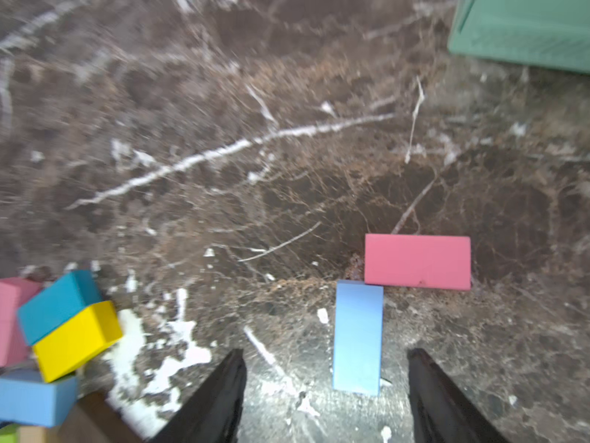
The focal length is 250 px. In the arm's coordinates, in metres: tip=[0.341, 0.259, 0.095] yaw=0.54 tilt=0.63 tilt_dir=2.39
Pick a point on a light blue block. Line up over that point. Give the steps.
Light blue block: pixel (31, 402)
Where the gripper would land: (345, 324)
Error right in the image ≈ -0.240 m
Error up in the image ≈ -0.066 m
Image right, in the arm's axes = (cos(yaw), sin(yaw)) = (cos(0.54), sin(0.54)) = (0.858, 0.514)
Image up, in the arm's axes = (-sin(yaw), cos(yaw)) = (-0.514, 0.858)
Move = error right × image right + error up × image up = -0.240 × (0.858, 0.514) + (-0.066) × (-0.514, 0.858) = (-0.172, -0.180) m
New position = tip + move = (0.341, 0.259) + (-0.172, -0.180) = (0.169, 0.079) m
Length of the move = √((-0.172)² + (-0.180)²) = 0.249 m
Already lined up (within 0.02 m)? 0.249 ≥ 0.02, so no
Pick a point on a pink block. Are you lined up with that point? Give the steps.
Pink block: pixel (405, 260)
Where the gripper would land: (345, 324)
Error right in the image ≈ 0.037 m
Error up in the image ≈ 0.036 m
Image right, in the arm's axes = (cos(yaw), sin(yaw)) = (cos(0.54), sin(0.54)) = (0.858, 0.514)
Image up, in the arm's axes = (-sin(yaw), cos(yaw)) = (-0.514, 0.858)
Move = error right × image right + error up × image up = 0.037 × (0.858, 0.514) + 0.036 × (-0.514, 0.858) = (0.013, 0.050) m
New position = tip + move = (0.341, 0.259) + (0.013, 0.050) = (0.354, 0.309) m
Length of the move = √(0.013² + 0.050²) = 0.052 m
Lined up (within 0.02 m)? 0.052 ≥ 0.02, so no
